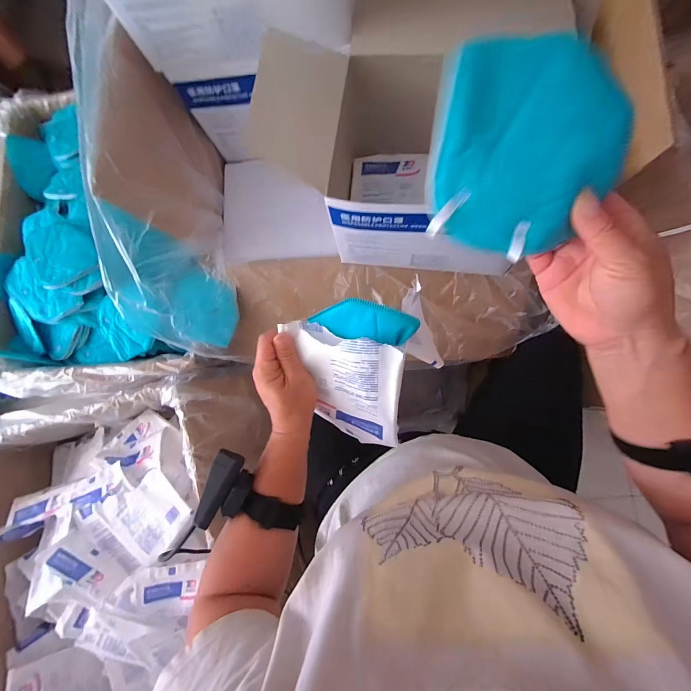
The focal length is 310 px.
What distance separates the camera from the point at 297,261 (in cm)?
53.0

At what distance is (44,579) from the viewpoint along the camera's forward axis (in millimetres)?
521

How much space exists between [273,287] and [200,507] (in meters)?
0.358

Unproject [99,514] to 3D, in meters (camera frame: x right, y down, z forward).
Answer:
(-0.412, 0.283, 0.527)

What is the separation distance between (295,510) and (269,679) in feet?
0.519

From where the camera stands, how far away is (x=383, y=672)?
0.174 m

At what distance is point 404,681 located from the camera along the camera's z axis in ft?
0.562

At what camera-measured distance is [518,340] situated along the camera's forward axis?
1.879 feet

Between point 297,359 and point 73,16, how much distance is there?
470 millimetres

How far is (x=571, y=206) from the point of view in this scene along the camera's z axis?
0.650ft

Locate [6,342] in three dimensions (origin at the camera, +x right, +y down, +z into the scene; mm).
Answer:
(-635, -5, 588)

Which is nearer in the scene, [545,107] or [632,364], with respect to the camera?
[545,107]

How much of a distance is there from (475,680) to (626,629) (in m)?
0.088

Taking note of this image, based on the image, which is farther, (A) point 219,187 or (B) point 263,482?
(A) point 219,187

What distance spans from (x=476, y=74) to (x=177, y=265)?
1.450 feet

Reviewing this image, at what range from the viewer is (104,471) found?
0.546 m

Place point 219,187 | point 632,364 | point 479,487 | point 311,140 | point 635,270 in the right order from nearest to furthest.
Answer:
point 635,270 → point 632,364 → point 479,487 → point 311,140 → point 219,187

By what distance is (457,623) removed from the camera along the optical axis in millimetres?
194

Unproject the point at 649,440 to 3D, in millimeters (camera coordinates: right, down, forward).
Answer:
(238, 74, 247)

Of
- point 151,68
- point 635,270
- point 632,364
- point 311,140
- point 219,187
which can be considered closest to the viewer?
point 635,270

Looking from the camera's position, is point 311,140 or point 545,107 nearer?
point 545,107

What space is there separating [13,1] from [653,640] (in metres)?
2.185

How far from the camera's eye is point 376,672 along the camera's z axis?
17.3 centimetres
